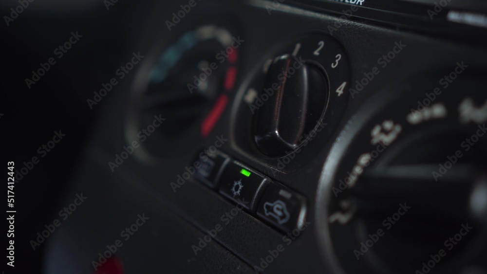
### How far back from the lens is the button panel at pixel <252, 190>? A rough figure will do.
257 mm

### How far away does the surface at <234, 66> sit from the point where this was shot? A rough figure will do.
293 mm

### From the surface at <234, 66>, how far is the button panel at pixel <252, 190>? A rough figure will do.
64 mm

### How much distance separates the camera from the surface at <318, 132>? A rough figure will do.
249 mm

